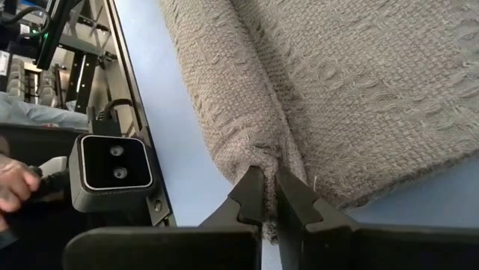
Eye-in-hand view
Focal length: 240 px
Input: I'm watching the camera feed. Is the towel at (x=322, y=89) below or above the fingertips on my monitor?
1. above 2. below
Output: 1.
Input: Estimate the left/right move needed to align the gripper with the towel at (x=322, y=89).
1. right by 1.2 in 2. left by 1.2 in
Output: 1.
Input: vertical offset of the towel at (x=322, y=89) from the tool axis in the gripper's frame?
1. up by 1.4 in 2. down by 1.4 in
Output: 1.
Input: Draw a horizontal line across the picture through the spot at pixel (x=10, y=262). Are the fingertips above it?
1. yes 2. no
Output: 1.
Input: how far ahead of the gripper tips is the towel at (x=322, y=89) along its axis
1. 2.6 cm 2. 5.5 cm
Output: 1.
